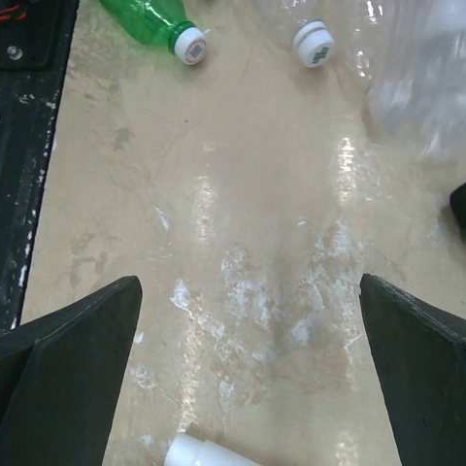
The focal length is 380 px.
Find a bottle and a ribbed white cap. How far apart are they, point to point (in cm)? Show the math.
Bottle: pixel (154, 21), depth ≈ 34.0 cm
Ribbed white cap: pixel (313, 43), depth ≈ 30.8 cm
Offset across the image ≈ 14.2 cm
Depth offset = 34.0 - 30.8 = 3.2 cm
Straight-line distance = √(offset across the image² + depth offset²) = √(14.2² + 3.2²) = 14.6 cm
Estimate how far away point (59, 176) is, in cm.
35.4
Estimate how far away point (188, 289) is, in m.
0.313
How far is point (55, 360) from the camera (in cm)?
8.6
